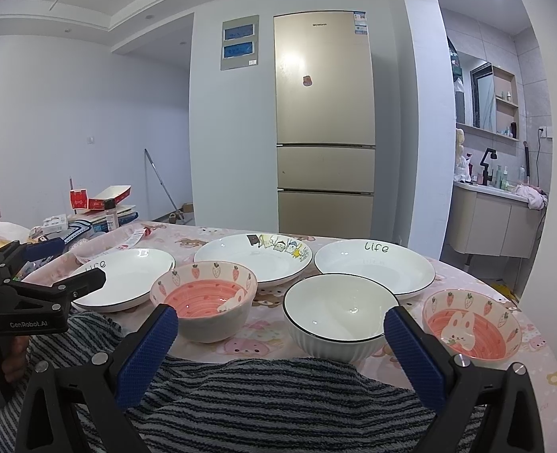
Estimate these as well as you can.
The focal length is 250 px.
<question>Hey, which is nearer the camera, the striped grey towel at 265,416 or the gold fridge at 324,124?</question>
<answer>the striped grey towel</answer>
<question>How far back from the lens is the white ribbed bowl at 338,320? A rough figure will do.</question>
<answer>25cm</answer>
<question>Which object, pixel 224,33 or pixel 158,347, has more distance to the camera?</question>
<answer>pixel 224,33</answer>
<question>I'd like to know the distance between the gold fridge at 324,124 and pixel 240,188. A rough figure will do.</question>
<answer>99cm</answer>
<question>Which of the two, pixel 344,397 or pixel 182,80, is further from the camera?</question>
<answer>pixel 182,80</answer>
<question>Out of pixel 340,173 and pixel 84,327, which one is the farther away?</question>
<answer>pixel 340,173</answer>
<question>Checking: how far is pixel 240,188 from my camera right now? A rough figure will do.</question>
<answer>196cm</answer>
